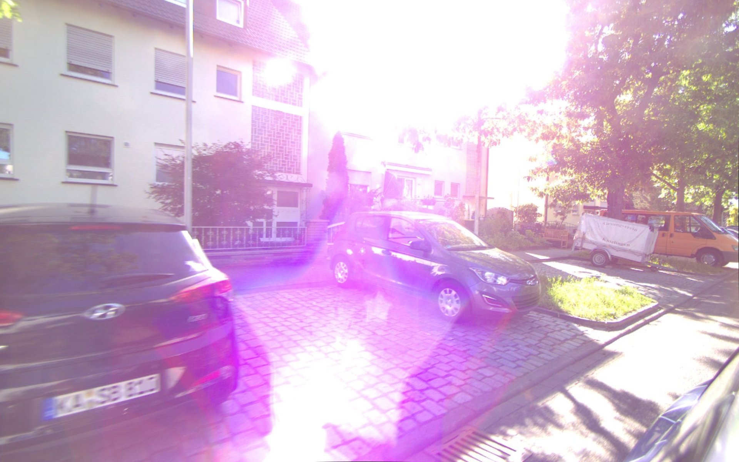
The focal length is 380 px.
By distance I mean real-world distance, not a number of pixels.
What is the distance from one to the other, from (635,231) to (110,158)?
636 inches

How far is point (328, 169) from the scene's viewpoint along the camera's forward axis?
1383 cm

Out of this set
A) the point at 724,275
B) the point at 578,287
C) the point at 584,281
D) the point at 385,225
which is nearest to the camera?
the point at 385,225

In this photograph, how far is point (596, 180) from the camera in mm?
15004

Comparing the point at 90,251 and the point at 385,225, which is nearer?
the point at 90,251

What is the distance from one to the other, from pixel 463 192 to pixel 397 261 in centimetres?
1664

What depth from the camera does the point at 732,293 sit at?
861 cm

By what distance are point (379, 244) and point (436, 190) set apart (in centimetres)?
1455

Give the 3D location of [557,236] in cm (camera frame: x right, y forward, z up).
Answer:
(964, 1911, -49)

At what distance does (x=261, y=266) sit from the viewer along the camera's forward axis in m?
8.39

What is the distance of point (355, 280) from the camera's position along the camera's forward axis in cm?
727

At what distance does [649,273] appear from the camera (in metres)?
11.3

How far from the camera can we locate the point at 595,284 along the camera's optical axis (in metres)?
8.15

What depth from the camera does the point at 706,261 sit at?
43.3 ft

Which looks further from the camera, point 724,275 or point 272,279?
point 724,275

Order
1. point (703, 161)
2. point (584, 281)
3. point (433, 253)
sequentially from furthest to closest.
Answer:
point (703, 161) > point (584, 281) > point (433, 253)

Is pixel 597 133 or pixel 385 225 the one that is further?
pixel 597 133

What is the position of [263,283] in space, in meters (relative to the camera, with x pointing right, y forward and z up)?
(-1.79, 6.74, -0.97)

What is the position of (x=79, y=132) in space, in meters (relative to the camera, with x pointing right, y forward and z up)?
(-7.88, 10.56, 2.50)

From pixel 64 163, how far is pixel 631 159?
18.4 m

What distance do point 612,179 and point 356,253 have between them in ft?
39.5

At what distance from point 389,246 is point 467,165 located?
16.9m

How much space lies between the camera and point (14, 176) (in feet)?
31.8
